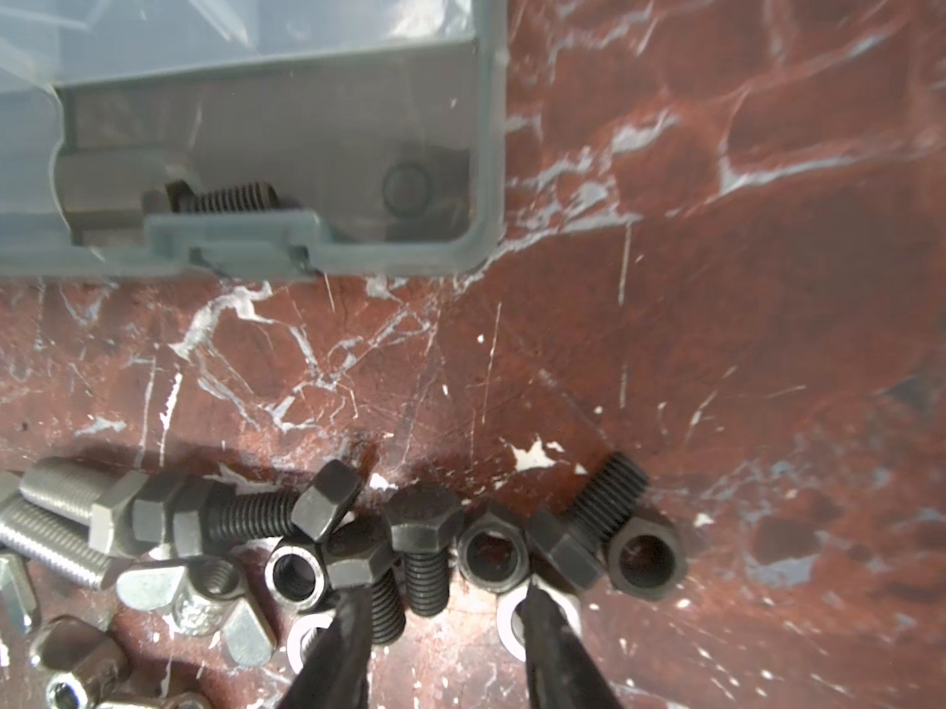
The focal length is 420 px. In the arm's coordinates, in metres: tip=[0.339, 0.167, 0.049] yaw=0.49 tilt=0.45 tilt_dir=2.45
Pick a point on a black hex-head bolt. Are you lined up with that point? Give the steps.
Black hex-head bolt: pixel (423, 554)
Spot straight below the gripper: (455, 549)
Gap right in the image ≈ -0.009 m
Gap up in the image ≈ -0.001 m
Image right, in the arm's axes = (cos(yaw), sin(yaw)) = (cos(0.49), sin(0.49)) = (0.882, 0.471)
Image up, in the arm's axes = (-sin(yaw), cos(yaw)) = (-0.471, 0.882)
Move = gap right × image right + gap up × image up = -0.009 × (0.882, 0.471) + (-0.001) × (-0.471, 0.882) = (-0.007, -0.005) m
New position = tip + move = (0.339, 0.167) + (-0.007, -0.005) = (0.332, 0.162) m
Distance to move = √((-0.007)² + (-0.005)²) = 0.009 m
Lined up (within 0.02 m)? 0.009 < 0.02, so yes
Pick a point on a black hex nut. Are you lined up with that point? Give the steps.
Black hex nut: pixel (492, 554)
Spot straight below the gripper: (455, 549)
Gap right in the image ≈ 0.011 m
Gap up in the image ≈ -0.003 m
Image right, in the arm's axes = (cos(yaw), sin(yaw)) = (cos(0.49), sin(0.49)) = (0.882, 0.471)
Image up, in the arm's axes = (-sin(yaw), cos(yaw)) = (-0.471, 0.882)
Move = gap right × image right + gap up × image up = 0.011 × (0.882, 0.471) + (-0.003) × (-0.471, 0.882) = (0.011, 0.003) m
New position = tip + move = (0.339, 0.167) + (0.011, 0.003) = (0.350, 0.170) m
Distance to move = √(0.011² + 0.003²) = 0.011 m
Lined up (within 0.02 m)? 0.011 < 0.02, so yes
